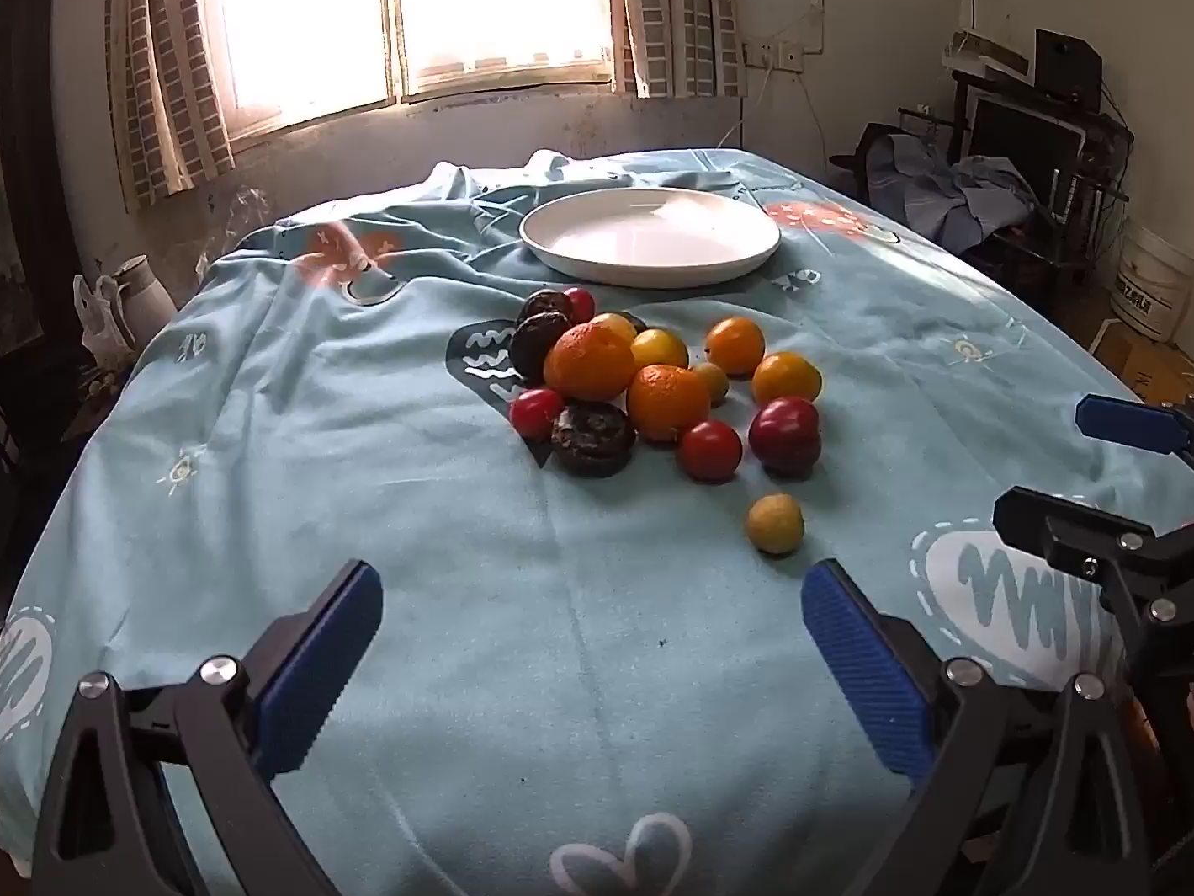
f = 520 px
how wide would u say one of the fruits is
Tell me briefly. roughly 0.045 metres
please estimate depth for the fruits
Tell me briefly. Roughly 0.264 metres.
